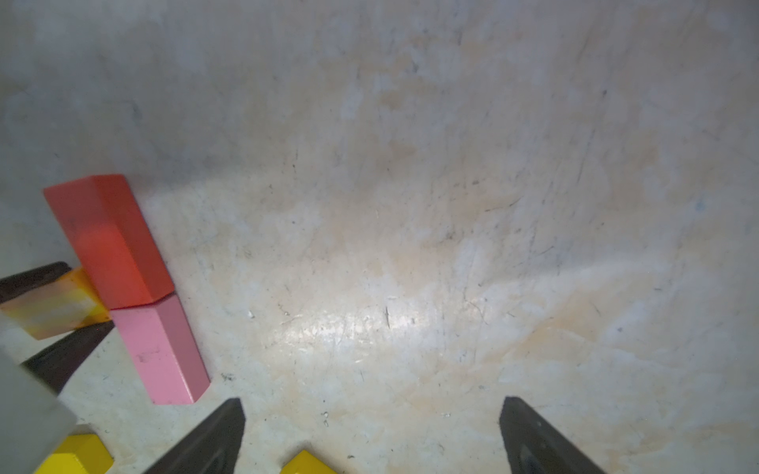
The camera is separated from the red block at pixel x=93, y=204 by 119 mm.
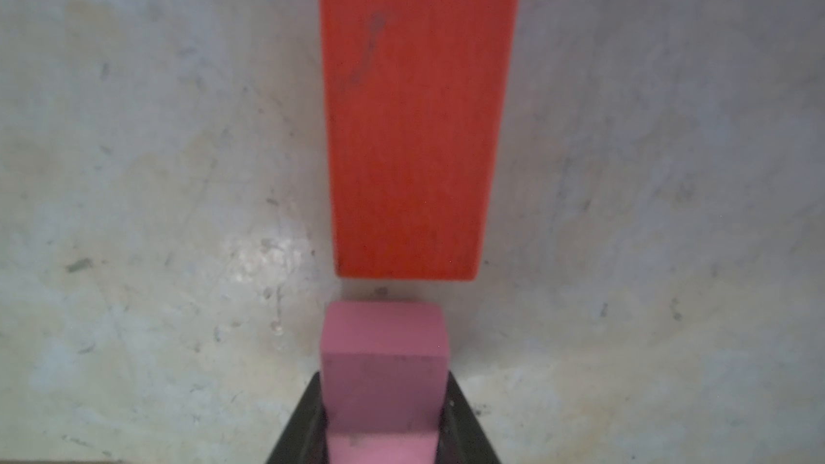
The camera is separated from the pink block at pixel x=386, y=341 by 71 mm.
